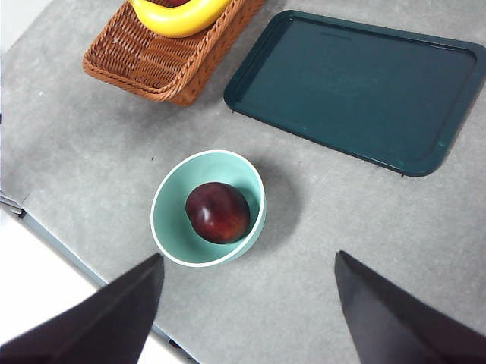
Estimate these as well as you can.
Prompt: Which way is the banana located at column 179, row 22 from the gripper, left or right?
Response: left

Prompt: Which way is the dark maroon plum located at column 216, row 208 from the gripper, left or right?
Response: left

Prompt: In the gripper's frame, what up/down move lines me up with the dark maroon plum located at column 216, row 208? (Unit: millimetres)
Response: 69 down

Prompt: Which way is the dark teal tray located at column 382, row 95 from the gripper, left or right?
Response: right

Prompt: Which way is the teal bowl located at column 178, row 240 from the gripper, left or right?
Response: left

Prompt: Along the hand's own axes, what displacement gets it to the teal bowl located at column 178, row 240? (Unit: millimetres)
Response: 72 left, 109 down and 197 forward

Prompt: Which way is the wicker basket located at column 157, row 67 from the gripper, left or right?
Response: left

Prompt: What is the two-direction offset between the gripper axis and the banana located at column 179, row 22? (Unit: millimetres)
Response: 95 left and 105 up

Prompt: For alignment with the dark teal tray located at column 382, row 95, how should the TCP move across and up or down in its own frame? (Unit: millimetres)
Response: 144 right and 24 up

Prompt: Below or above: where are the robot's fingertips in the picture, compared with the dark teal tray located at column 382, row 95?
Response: below

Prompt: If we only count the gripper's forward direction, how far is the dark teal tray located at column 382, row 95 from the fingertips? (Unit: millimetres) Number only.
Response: 276

